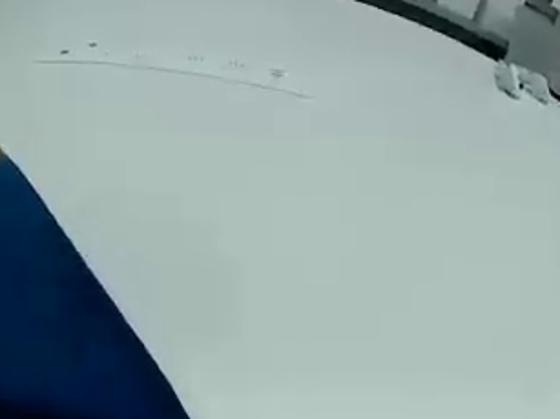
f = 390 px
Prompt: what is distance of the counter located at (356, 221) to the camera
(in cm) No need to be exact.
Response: 25 centimetres.

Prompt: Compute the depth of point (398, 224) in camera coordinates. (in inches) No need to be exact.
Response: 10 inches.

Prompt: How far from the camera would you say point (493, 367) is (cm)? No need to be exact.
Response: 20 centimetres.

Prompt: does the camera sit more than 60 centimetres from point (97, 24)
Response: No.

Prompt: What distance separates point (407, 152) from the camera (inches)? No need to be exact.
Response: 13 inches.

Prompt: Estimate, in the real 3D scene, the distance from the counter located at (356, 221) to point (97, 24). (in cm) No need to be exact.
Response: 42 centimetres.

